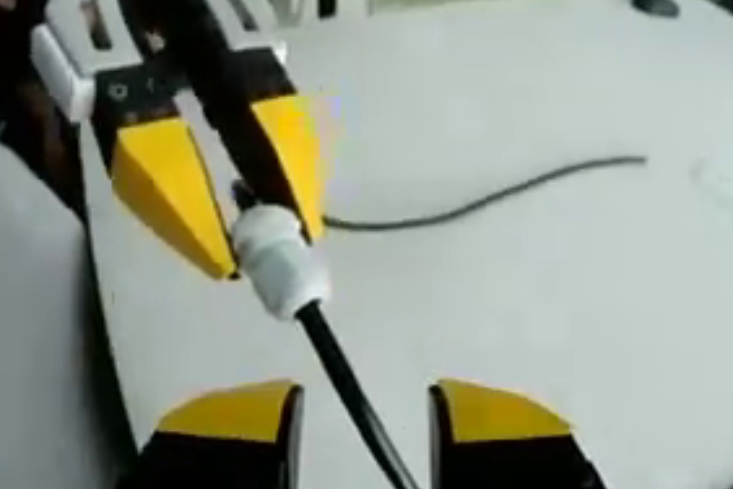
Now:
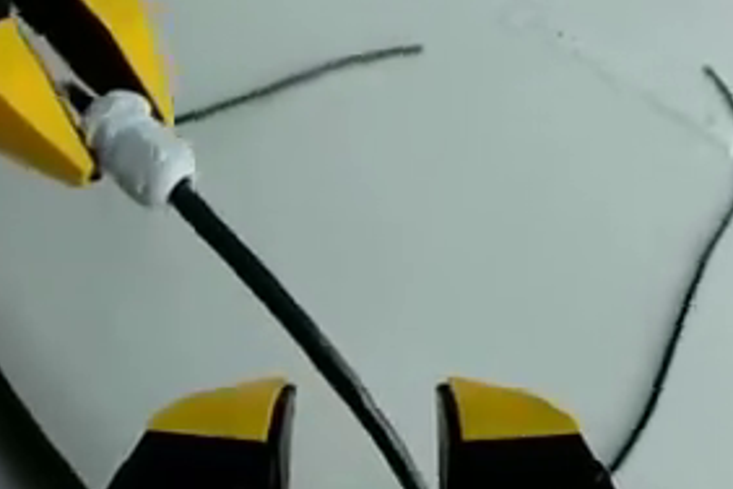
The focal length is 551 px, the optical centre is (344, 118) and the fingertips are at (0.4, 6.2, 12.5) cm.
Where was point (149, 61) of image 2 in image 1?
[307, 181]
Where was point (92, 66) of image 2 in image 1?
[254, 174]
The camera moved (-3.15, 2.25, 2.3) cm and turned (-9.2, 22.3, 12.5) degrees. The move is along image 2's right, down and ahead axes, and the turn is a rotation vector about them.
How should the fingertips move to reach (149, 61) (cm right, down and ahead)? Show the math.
Same point in image 1: (307, 181)
Lens distortion: too large to triangulate
Depth ≈ 13.7 cm
Right of the camera ≈ -5.1 cm
Down from the camera ≈ -1.5 cm
From the fingertips = (right, down, depth) − fingertips = (-5.1, -1.5, 13.7) − (0.4, 6.2, 12.5) = (-5.5, -7.7, 1.2) cm
Would closing now pinch that exact spot? no
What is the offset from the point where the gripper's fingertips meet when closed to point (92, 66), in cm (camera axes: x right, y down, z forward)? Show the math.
Same point in image 1: (254, 174)
Lens distortion: too large to triangulate
Depth ≈ 13.9 cm
Right of the camera ≈ -6.9 cm
Down from the camera ≈ -1.4 cm
From the fingertips = (right, down, depth) − fingertips = (-6.9, -1.4, 13.9) − (0.4, 6.2, 12.5) = (-7.3, -7.6, 1.4) cm
Would closing now pinch that exact spot? no
